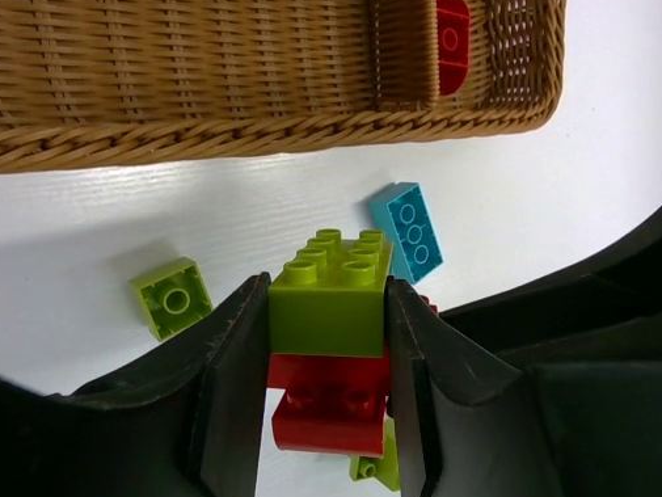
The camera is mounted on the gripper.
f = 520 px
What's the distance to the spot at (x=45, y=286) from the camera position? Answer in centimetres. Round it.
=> 25 centimetres
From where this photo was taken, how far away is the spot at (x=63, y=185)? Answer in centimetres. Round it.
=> 25 centimetres
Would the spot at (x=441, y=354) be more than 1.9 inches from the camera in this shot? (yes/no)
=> yes
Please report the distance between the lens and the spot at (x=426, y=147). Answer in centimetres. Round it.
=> 37 centimetres
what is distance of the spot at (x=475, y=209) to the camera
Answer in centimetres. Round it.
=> 41 centimetres
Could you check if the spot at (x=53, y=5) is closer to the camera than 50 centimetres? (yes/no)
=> yes
